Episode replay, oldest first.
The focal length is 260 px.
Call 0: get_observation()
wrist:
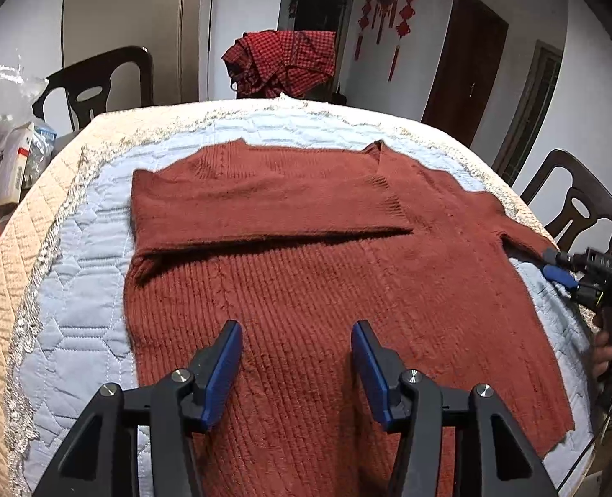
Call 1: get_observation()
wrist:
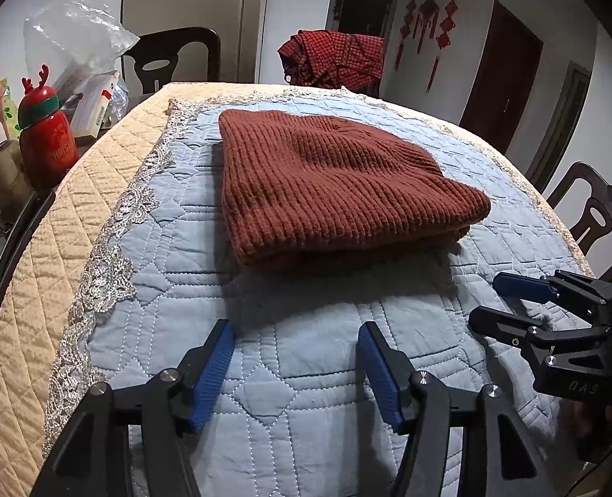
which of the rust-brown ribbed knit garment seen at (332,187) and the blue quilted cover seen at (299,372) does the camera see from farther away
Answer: the rust-brown ribbed knit garment
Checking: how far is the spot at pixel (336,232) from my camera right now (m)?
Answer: about 0.117 meters
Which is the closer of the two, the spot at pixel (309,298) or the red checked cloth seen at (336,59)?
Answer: the spot at pixel (309,298)
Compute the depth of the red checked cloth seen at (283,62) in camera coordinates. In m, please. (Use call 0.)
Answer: about 0.804 meters
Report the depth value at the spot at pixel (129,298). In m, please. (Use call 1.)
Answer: about 0.113 meters
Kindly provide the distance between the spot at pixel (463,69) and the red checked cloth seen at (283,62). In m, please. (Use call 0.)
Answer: about 1.992 meters
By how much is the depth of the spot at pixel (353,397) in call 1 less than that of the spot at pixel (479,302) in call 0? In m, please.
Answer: 0.062 meters
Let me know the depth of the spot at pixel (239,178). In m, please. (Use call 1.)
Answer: about 0.131 meters
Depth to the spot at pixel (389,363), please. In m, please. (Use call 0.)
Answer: about 0.084 meters
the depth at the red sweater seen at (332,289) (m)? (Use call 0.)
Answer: about 0.155 meters
